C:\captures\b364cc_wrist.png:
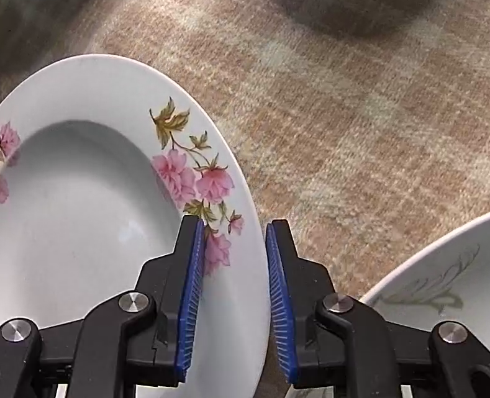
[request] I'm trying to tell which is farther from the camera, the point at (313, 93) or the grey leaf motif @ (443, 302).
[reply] The point at (313, 93)
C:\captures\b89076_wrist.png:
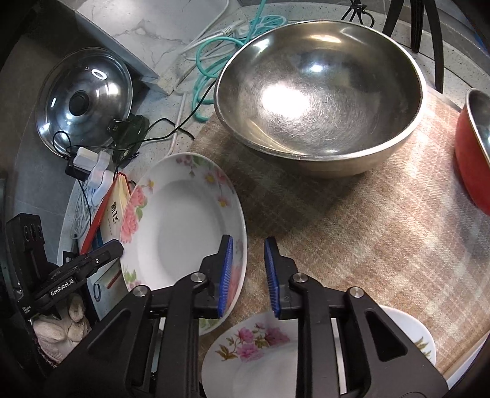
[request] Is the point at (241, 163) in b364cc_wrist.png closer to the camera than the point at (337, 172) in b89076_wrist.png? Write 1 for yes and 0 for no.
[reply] 0
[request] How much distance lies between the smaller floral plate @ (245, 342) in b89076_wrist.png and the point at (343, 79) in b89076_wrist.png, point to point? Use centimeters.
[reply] 21.8 cm
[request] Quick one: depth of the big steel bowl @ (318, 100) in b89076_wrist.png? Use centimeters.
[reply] 13.1 cm
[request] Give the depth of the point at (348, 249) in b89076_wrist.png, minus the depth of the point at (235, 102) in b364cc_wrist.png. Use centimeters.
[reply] -3.9 cm
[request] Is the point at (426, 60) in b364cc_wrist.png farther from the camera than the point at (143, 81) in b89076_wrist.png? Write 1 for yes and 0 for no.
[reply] 0
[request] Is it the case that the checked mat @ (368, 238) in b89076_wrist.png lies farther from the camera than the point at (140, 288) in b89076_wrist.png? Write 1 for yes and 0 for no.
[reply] 1
